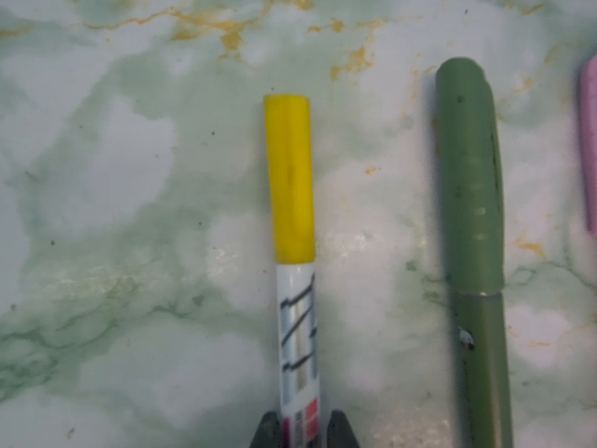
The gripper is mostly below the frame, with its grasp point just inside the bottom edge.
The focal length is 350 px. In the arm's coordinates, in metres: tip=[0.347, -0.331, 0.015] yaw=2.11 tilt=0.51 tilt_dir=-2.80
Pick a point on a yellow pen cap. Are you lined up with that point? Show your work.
Yellow pen cap: pixel (288, 109)
Spot straight below the gripper: (298, 430)
Offset right in the image ~ -0.003 m
Offset up in the image ~ 0.077 m
Image right, in the arm's axes = (cos(yaw), sin(yaw)) = (cos(2.11), sin(2.11)) = (-0.513, 0.858)
Image up, in the arm's axes = (-sin(yaw), cos(yaw)) = (-0.858, -0.513)
Move = offset right * image right + offset up * image up = -0.003 * (-0.513, 0.858) + 0.077 * (-0.858, -0.513) = (-0.065, -0.042) m
Goal = tip + move = (0.347, -0.331) + (-0.065, -0.042) = (0.282, -0.373) m
Length of the move = sqrt((-0.065)**2 + (-0.042)**2) = 0.077 m
Lined up (within 0.02 m)? 0.077 >= 0.02, so no
